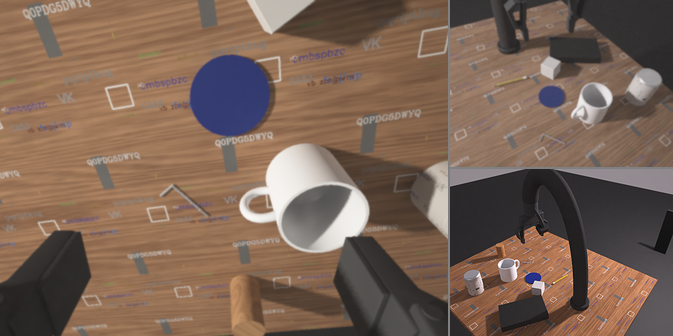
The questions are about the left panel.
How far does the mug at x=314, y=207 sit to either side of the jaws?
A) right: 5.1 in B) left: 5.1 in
A) right: 5.1 in

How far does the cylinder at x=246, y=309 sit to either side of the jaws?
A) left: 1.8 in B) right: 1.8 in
B) right: 1.8 in

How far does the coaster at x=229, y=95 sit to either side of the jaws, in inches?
right: 0.6 in

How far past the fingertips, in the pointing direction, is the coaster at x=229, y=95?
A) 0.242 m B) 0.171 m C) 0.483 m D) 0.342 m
A) 0.242 m

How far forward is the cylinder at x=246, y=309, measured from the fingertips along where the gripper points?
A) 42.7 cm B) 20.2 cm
B) 20.2 cm

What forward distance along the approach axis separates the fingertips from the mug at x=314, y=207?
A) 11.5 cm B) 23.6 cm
B) 23.6 cm

